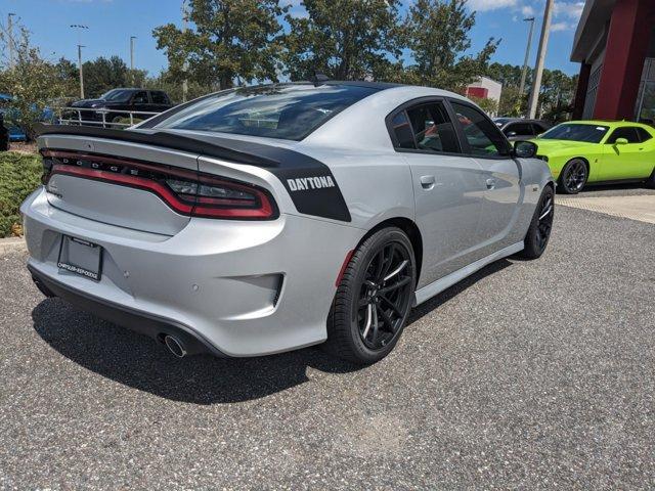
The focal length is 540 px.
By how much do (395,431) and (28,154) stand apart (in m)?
8.16

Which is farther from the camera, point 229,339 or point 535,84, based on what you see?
point 535,84

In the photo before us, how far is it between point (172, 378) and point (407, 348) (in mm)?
1379

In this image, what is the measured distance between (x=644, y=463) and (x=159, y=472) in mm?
2015

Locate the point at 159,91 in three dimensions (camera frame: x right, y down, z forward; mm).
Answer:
(-6189, -5663, 19719)

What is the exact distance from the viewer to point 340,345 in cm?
271

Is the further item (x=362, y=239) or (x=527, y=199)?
(x=527, y=199)

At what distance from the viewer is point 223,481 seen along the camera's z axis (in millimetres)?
2043

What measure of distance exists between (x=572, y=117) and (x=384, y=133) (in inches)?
1117

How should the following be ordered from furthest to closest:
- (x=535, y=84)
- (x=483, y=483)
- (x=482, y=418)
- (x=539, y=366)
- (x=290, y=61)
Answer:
(x=290, y=61) > (x=535, y=84) > (x=539, y=366) > (x=482, y=418) > (x=483, y=483)

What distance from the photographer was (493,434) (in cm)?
244

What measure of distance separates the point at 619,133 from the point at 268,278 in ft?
35.1

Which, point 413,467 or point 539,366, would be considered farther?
point 539,366

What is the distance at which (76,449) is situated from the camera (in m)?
2.18

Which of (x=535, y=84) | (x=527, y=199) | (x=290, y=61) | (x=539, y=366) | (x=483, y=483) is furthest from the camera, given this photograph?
(x=290, y=61)

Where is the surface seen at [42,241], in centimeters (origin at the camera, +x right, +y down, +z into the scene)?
(-142, -2, 267)

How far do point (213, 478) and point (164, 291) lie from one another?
29.9 inches

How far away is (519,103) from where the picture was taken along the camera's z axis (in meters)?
32.5

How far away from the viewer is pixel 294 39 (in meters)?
25.3

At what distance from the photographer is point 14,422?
7.66 feet

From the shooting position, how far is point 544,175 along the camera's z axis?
5082mm

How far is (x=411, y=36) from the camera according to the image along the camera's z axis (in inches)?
1019

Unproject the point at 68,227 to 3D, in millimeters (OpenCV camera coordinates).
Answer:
(-1221, -84, 2523)
